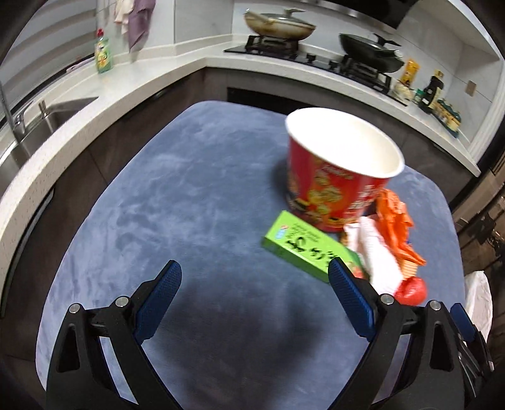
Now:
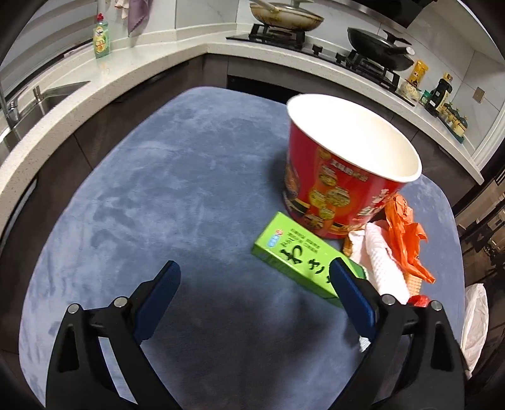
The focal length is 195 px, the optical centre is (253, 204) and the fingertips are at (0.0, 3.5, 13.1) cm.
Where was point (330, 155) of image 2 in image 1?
[321, 161]
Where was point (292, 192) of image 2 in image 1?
[294, 193]
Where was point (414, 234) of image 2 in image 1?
[401, 222]
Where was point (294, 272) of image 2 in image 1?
[299, 259]
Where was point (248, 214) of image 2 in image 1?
[256, 214]
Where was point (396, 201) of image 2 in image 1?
[387, 196]
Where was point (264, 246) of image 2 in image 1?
[272, 238]
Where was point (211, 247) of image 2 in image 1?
[227, 243]
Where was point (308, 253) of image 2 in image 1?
[310, 242]
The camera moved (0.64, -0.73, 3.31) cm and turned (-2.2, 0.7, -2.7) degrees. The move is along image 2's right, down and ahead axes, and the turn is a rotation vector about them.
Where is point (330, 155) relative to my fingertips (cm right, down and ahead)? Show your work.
Same point in image 1: (321, 161)
Lens distortion: small
With the camera's turn undone = (321, 161) rotated by (2.2, -0.7, 2.7) degrees = (321, 157)
Parallax in x = 321 - 330 = -9 px, too small to triangulate
Depth: about 11.8 cm
Right of the camera: about 5.1 cm
Down from the camera: about -3.2 cm
Offset = (right, down, depth) - fingertips = (5.1, -3.2, 11.8) - (0.0, 3.5, 13.1) = (5.1, -6.7, -1.3) cm
Between the fingers? no
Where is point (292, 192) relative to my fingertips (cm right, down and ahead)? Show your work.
Same point in image 1: (294, 193)
Lens distortion: small
With the camera's turn undone = (294, 193) rotated by (2.2, -0.7, 2.7) degrees = (292, 187)
Parallax in y = 187 - 192 = -5 px, too small to triangulate
Depth: about 18.5 cm
Right of the camera = (x - centre x) * depth / focal length = (292 - 253) * 18.5 / 195 = 3.7 cm
Down from the camera = (y - centre y) * depth / focal length = (192 - 204) * 18.5 / 195 = -1.1 cm
Offset = (right, down, depth) - fingertips = (3.7, -1.1, 18.5) - (0.0, 3.5, 13.1) = (3.7, -4.6, 5.4) cm
Between the fingers? no
